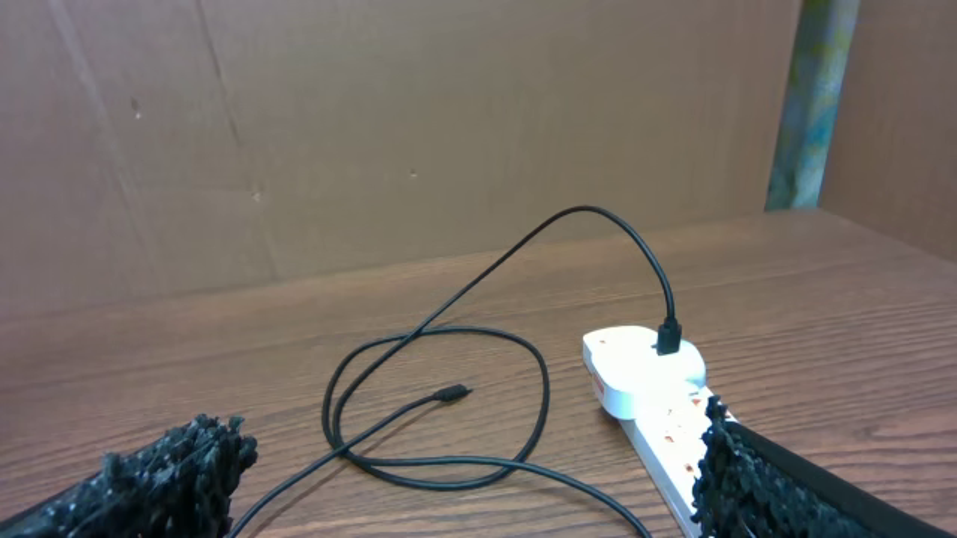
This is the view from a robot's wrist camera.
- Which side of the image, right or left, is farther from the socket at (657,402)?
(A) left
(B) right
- A
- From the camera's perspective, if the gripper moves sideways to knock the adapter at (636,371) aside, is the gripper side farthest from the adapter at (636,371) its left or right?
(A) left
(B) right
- A
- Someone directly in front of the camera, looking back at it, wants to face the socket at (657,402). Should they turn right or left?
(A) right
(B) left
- B
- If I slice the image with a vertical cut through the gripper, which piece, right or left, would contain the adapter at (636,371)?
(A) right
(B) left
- A
